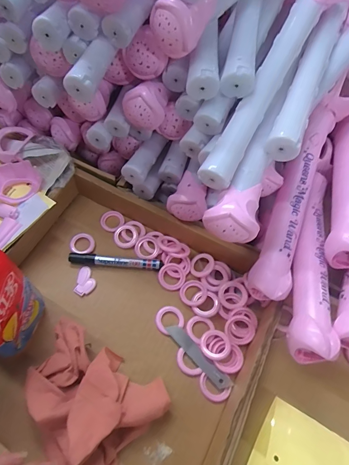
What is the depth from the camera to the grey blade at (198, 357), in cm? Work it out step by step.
Opposite edges: (169, 326), (228, 388)
Actual span parallel to the image plane: about 10.8 cm
Apparent span = sqrt((228 - 169)^2 + (388 - 326)^2) = 86 px
Focal length: about 310 px
Distance = focal length * actual span / apparent span = 310 * 10.8 / 86 = 38.9 cm
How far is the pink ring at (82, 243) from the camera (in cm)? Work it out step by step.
Opposite edges: (69, 243), (95, 243)
Actual span parallel to the image plane: about 4.0 cm
Apparent span = 95 - 69 = 26 px
Distance = focal length * actual span / apparent span = 310 * 4.0 / 26 = 47.7 cm
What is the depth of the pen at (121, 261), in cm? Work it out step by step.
Opposite edges: (68, 258), (163, 264)
Actual span parallel to the image plane: about 13.8 cm
Apparent span = sqrt((163 - 68)^2 + (264 - 258)^2) = 95 px
Distance = focal length * actual span / apparent span = 310 * 13.8 / 95 = 45.0 cm
